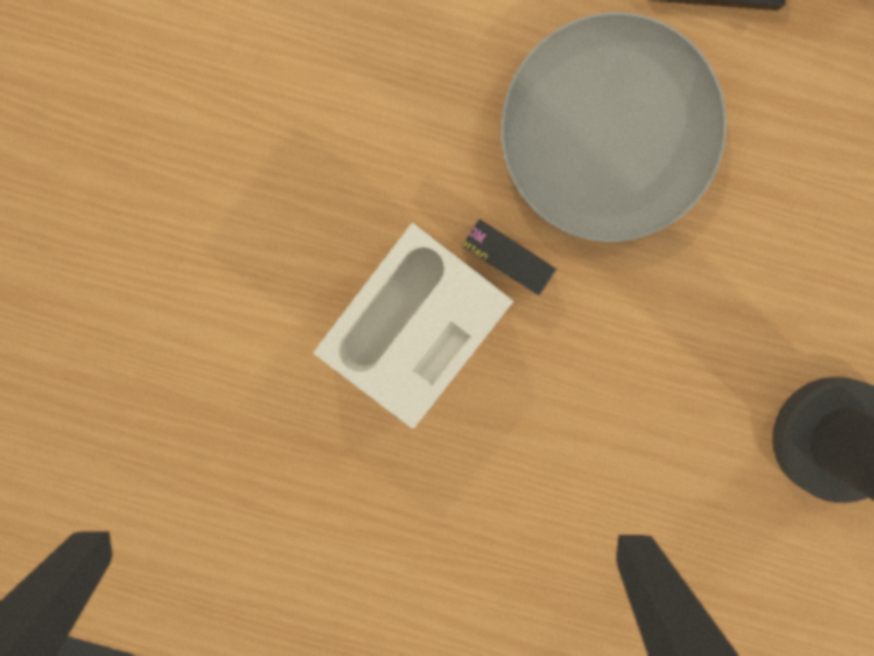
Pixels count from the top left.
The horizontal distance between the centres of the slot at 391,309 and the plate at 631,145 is 19.3 centimetres.
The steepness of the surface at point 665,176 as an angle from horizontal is 0 deg.
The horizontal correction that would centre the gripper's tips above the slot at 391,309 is 2.6 centimetres.
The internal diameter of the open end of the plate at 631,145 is 15.0 centimetres.
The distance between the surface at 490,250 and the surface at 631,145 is 12.9 centimetres.
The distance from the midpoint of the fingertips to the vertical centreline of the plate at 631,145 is 18.8 centimetres.
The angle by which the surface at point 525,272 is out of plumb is 90 deg.
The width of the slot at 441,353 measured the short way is 1.7 centimetres.
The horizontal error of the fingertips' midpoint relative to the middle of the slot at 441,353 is 1.7 centimetres.
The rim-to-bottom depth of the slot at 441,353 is 0.8 centimetres.
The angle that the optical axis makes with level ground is 84 deg.
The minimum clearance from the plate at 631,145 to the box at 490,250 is 2.4 centimetres.
